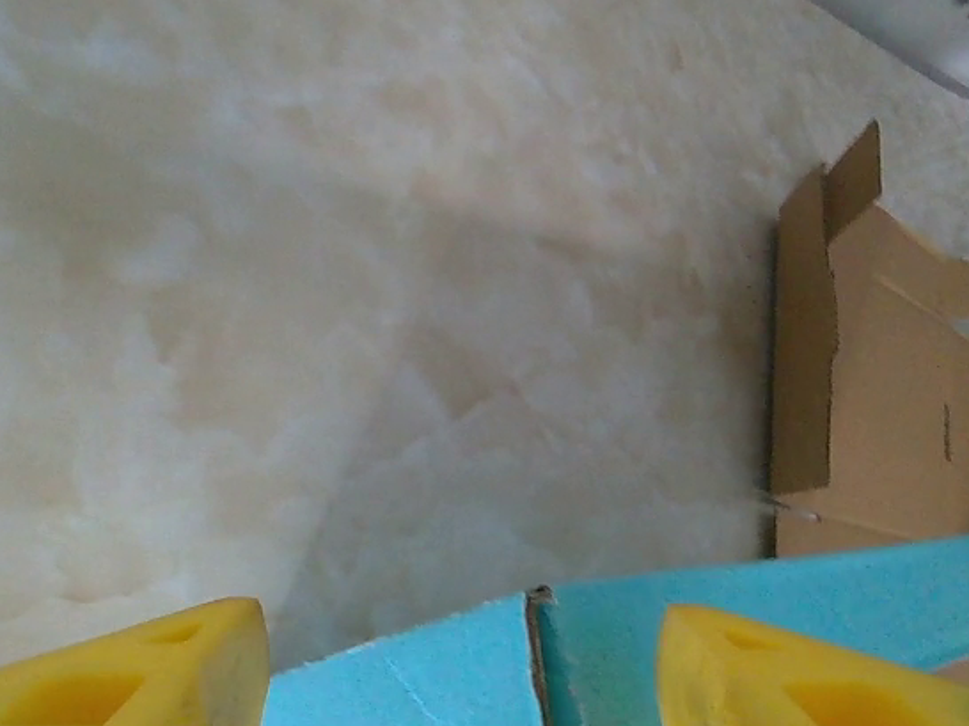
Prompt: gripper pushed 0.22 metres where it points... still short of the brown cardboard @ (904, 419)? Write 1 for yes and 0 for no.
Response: 1

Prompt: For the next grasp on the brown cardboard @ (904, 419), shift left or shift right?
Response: right

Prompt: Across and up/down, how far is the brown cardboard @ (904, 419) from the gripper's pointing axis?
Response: 0.267 metres right / 0.132 metres down

